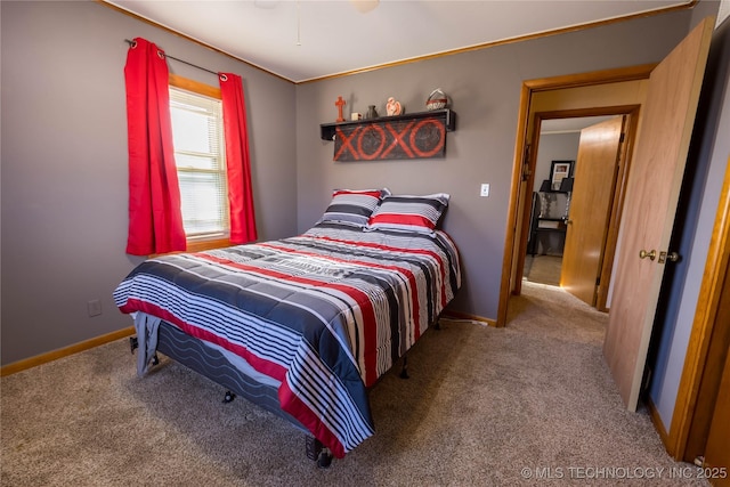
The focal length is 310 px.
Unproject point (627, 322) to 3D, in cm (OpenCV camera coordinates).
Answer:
(155, 47, 185)

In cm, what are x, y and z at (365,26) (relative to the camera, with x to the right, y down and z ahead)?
(0, -162, 233)

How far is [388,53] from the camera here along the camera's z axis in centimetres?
276

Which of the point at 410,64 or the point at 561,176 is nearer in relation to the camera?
the point at 410,64

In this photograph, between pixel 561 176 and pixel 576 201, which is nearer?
pixel 576 201

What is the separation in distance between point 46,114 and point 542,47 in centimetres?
343

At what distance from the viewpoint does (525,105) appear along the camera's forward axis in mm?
2486

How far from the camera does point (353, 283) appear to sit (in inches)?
58.8

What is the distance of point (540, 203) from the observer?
5.86 metres

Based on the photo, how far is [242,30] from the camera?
2434 mm

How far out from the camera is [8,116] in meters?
1.79

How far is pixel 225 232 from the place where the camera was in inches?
124

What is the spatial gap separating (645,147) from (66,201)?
3.70 metres

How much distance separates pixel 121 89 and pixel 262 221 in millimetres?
1609

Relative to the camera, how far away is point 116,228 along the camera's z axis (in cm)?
230

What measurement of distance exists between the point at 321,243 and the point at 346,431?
1.53 meters

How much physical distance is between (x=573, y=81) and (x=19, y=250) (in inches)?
153

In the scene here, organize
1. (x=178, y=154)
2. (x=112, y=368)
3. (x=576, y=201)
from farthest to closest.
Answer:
(x=576, y=201), (x=178, y=154), (x=112, y=368)

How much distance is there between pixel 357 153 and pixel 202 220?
1.65 metres

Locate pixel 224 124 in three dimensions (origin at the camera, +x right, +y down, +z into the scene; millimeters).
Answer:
(-1305, -1099, 2891)

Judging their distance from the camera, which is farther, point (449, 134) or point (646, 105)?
point (449, 134)

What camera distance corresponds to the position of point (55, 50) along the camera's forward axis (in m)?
1.92

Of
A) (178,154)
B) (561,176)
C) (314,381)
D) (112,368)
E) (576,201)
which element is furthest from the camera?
(561,176)
